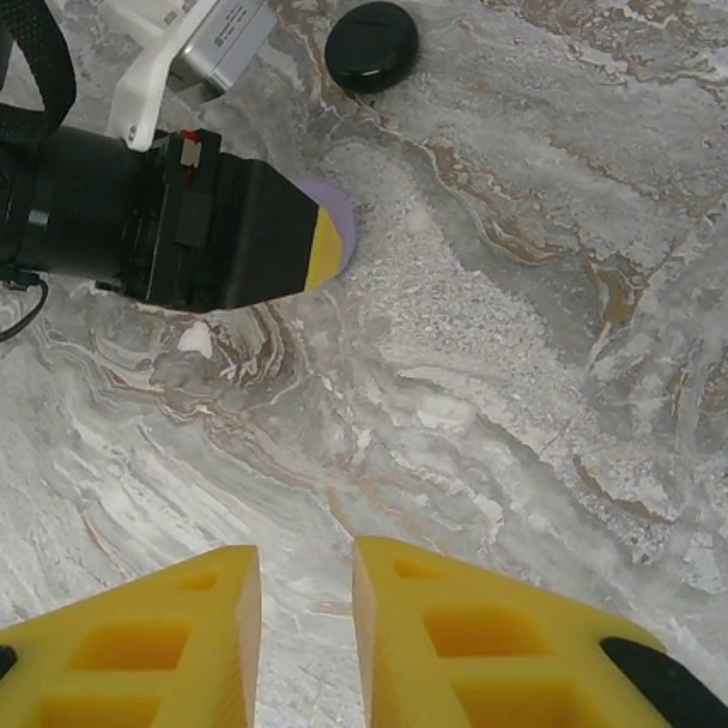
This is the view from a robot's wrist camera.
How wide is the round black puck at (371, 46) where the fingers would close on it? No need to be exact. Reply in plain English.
Roughly 5 cm.
